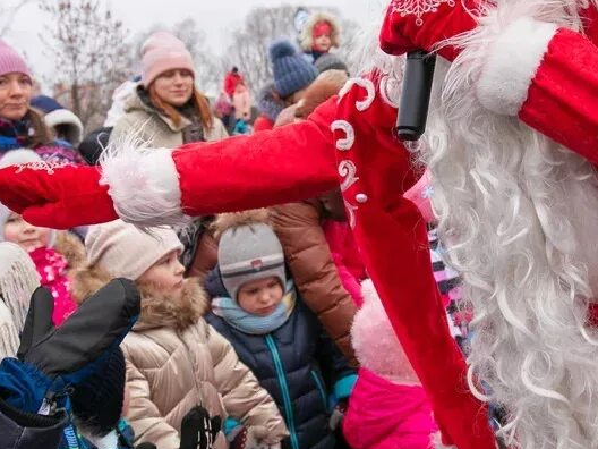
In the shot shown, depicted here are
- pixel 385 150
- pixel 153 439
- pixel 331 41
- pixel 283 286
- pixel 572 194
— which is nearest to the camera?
pixel 572 194

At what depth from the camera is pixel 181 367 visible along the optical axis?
3156mm

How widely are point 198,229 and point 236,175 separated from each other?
227 centimetres

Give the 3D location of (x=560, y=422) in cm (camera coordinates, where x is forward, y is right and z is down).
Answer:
(157, 46, 35)

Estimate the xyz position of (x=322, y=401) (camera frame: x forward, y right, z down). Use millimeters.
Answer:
(3582, 99, 691)

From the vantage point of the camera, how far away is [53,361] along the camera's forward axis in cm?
193

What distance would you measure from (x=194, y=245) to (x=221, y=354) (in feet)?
2.85

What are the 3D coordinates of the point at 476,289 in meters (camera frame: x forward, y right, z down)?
(1.68, 0.34, 0.12)

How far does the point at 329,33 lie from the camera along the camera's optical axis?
7520 millimetres

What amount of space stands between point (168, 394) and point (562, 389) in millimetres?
1819

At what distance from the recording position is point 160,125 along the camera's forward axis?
15.3 feet

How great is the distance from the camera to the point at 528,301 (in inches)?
62.2

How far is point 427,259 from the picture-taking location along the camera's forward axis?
1.91m

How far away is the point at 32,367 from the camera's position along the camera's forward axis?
1905 mm

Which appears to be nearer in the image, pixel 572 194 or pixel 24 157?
pixel 572 194

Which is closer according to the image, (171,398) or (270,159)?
(270,159)

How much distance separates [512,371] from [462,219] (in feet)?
0.96

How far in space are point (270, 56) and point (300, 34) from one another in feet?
6.04

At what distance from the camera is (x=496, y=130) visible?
5.21ft

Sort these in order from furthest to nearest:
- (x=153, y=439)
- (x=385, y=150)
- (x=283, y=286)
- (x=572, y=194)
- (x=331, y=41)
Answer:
(x=331, y=41) > (x=283, y=286) > (x=153, y=439) > (x=385, y=150) > (x=572, y=194)

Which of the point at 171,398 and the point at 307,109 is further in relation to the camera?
the point at 307,109

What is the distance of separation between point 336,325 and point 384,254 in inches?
72.3

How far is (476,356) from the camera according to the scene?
1.75 m
